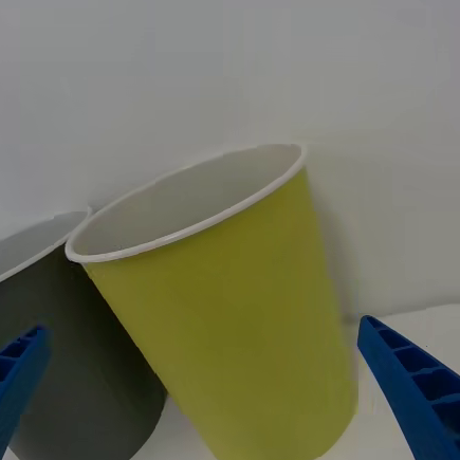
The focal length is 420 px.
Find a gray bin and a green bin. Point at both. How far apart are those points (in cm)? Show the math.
Gray bin: pixel (79, 402), depth ≈ 37.2 cm
Green bin: pixel (238, 370), depth ≈ 29.5 cm
Gap across the image ≈ 14.9 cm
Depth gap = 37.2 − 29.5 = 7.7 cm
Total distance = √(gap across the image² + depth gap²) = √(14.9² + 7.7²) = 16.8 cm
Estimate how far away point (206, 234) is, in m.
0.244
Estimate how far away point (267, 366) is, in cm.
29.6
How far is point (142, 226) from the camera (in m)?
0.417
